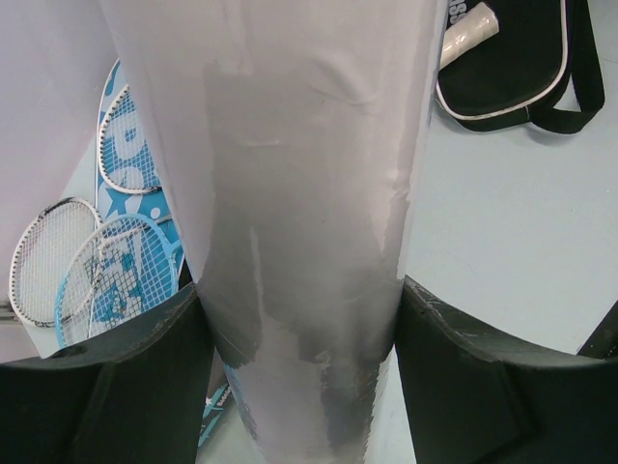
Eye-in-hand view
[request] What advance is still needed to bring the fingertips level with the white racket handle at (477,26)?
(A) 44.3 cm
(B) 26.7 cm
[reply] B
[request] Give the along-axis distance from the fingertip plane to the black cover at (503,72).
(A) 9.9 cm
(B) 23.4 cm
(C) 6.4 cm
(D) 15.2 cm
[reply] B
[request] Which way should I jog the tool to line it up with the black cover at (503,72), left or right?
(A) right
(B) left
[reply] A
[request] Determine how far the end effector tips are from the white tube at (284,108).
(A) 2.8 cm
(B) 9.2 cm
(C) 5.1 cm
[reply] B
[request] In which lateral direction, left or right, does the white racket handle at (477,26) sit relative to the gripper?
(A) left
(B) right
[reply] B
